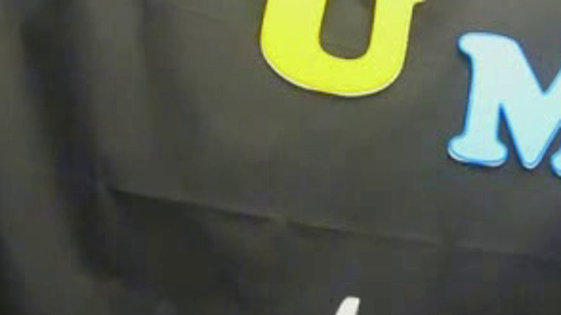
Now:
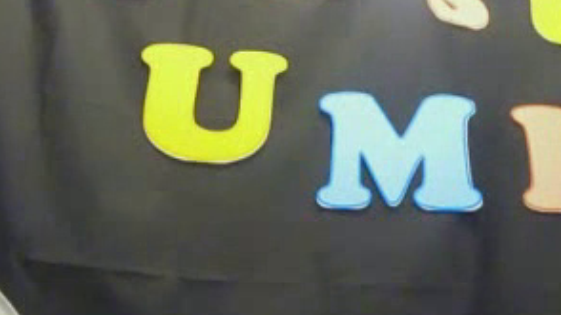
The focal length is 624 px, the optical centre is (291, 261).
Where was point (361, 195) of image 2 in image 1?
[496, 151]
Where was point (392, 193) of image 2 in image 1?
[529, 154]
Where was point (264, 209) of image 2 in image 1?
[391, 153]
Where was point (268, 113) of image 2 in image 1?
[402, 46]
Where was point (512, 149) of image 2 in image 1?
out of view
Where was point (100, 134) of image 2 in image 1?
[209, 50]
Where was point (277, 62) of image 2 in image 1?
out of view
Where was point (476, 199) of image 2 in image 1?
out of view
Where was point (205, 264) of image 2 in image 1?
[321, 213]
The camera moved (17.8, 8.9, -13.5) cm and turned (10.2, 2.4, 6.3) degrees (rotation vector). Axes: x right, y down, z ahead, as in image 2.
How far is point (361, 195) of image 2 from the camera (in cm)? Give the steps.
Same point in image 1: (496, 151)
Lens distortion: too large to triangulate
Depth ~ 131.8 cm
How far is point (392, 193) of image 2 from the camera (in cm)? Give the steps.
Same point in image 1: (529, 154)
Lens distortion: too large to triangulate
Depth ~ 132.8 cm
